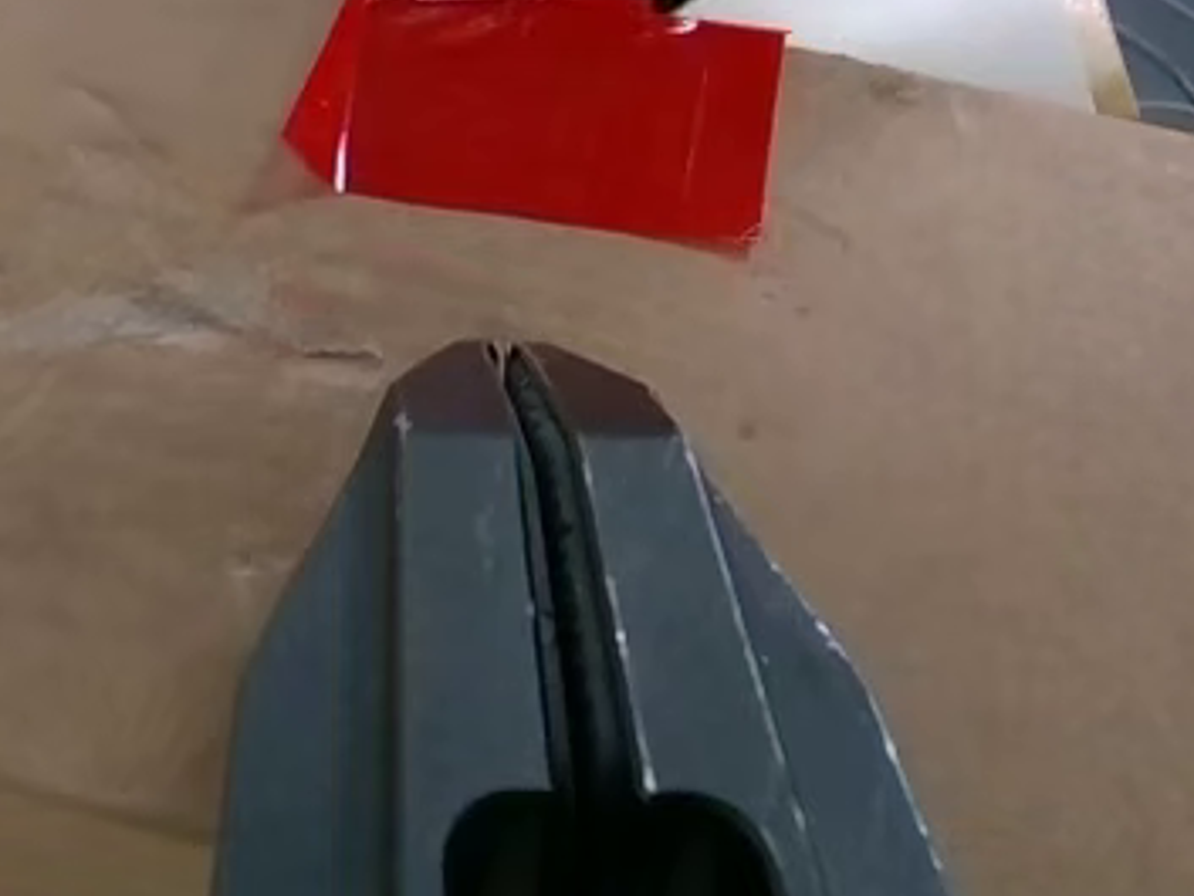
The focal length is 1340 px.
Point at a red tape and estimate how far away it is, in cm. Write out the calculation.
Location: (529, 99)
Edges: (318, 54), (768, 136)
Span in the image = sqrt((768 - 318)^2 + (136 - 54)^2) = 457 px
Physical span ≈ 4.4 cm
Depth = focal length * physical span / span in the image = 1340 * 4.4 / 457 = 12.9 cm
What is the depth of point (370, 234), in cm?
11.9
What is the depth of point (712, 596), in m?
0.07
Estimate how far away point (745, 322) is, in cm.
11.6
